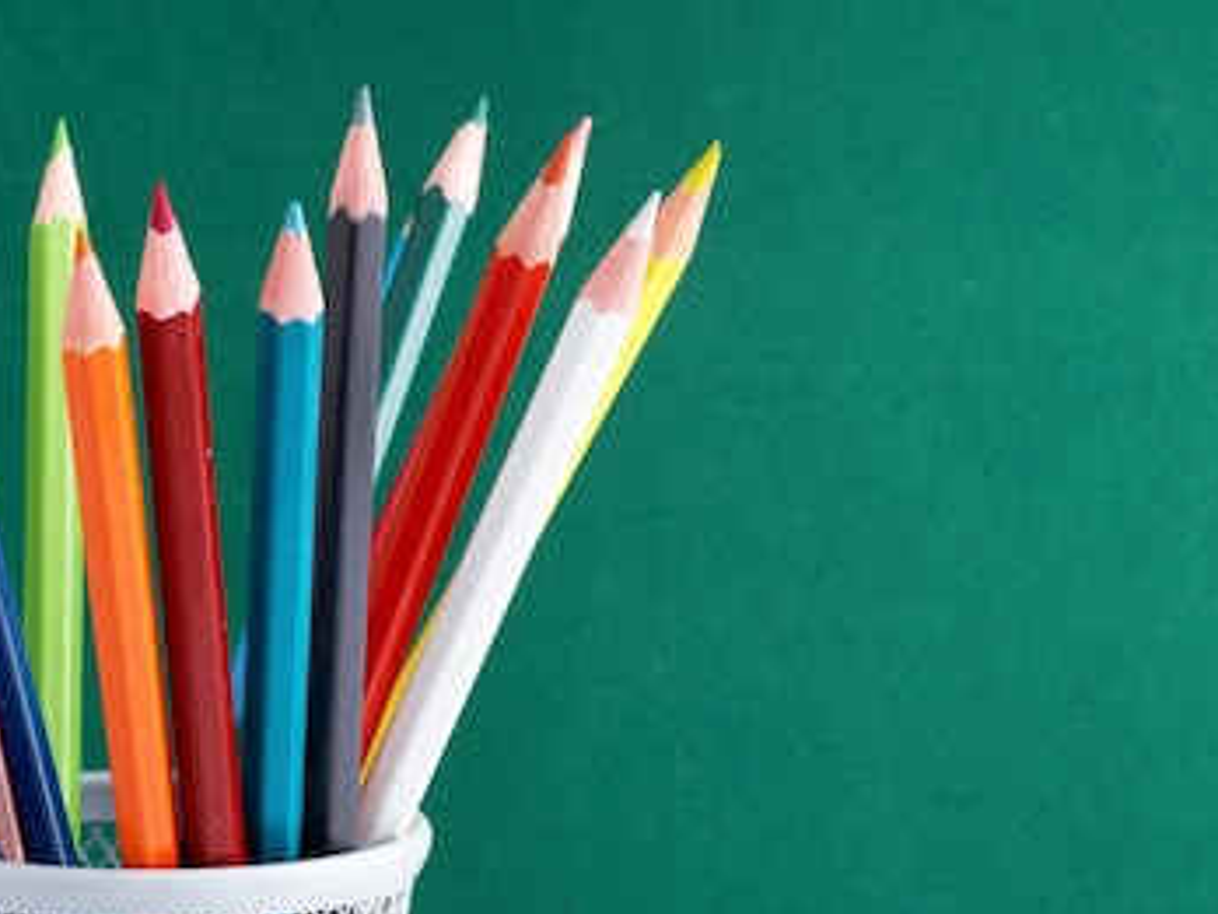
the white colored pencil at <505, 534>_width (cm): 0.8
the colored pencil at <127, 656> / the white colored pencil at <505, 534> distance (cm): 5.4
